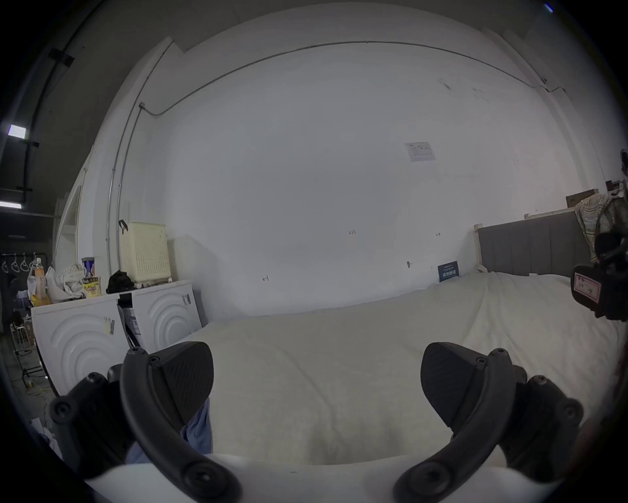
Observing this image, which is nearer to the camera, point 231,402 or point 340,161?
point 231,402

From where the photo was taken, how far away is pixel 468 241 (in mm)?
1082

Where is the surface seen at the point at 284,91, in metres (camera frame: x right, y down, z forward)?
(-0.274, -1.471, 1.283)

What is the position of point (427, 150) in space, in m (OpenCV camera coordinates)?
(0.869, -0.787, 1.128)

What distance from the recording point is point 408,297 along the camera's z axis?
38.63 inches

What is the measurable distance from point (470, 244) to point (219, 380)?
1.662 meters

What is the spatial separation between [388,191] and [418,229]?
0.337m

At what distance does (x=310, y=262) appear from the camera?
1.235 meters

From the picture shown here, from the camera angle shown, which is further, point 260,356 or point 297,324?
point 297,324

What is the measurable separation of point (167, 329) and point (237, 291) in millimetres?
594

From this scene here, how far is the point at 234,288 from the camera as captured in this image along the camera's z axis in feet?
4.295

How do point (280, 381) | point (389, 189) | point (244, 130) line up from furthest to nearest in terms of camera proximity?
point (244, 130), point (389, 189), point (280, 381)

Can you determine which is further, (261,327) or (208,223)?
(208,223)

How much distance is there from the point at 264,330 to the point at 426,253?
44.30 inches

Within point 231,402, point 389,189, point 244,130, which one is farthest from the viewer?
point 244,130

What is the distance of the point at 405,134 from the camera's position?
45.29 inches

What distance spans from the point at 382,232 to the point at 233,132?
1.501 meters

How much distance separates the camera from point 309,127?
4.089ft

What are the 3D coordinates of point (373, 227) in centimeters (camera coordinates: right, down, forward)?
(39.0, -16.1, 118.3)

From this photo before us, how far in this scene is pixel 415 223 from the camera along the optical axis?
1145mm

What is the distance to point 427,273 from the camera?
3.701 feet

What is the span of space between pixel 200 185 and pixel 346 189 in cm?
122.5

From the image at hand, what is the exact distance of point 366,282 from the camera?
1.183 meters
